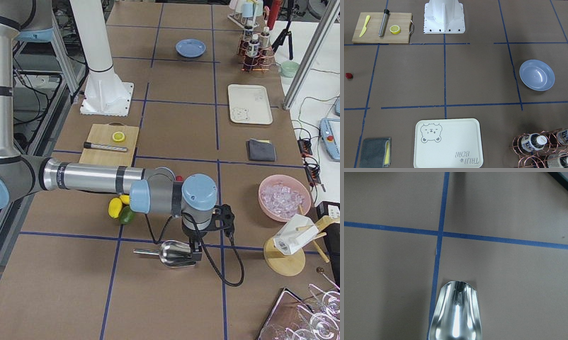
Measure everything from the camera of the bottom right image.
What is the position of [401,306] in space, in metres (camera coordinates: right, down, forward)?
(-0.114, 0.106, 0.335)

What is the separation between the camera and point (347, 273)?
1.092 feet

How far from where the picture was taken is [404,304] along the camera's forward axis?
1.101ft

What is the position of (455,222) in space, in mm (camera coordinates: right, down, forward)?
(-3, -69, 340)

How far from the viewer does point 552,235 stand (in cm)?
34.5

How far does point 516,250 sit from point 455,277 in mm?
141

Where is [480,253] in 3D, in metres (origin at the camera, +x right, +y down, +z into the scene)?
(0.052, -0.004, 0.341)

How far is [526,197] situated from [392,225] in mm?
290

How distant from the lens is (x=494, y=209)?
1.124ft

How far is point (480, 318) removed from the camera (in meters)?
0.338

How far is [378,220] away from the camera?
33.6 centimetres

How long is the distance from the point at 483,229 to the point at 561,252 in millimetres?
173

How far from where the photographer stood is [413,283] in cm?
33.6

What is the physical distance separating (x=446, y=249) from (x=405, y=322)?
0.569 feet

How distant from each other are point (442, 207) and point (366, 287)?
22.8 cm

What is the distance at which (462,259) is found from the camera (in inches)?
13.37

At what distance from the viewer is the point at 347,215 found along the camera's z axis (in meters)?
0.334

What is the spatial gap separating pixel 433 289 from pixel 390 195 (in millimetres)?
217
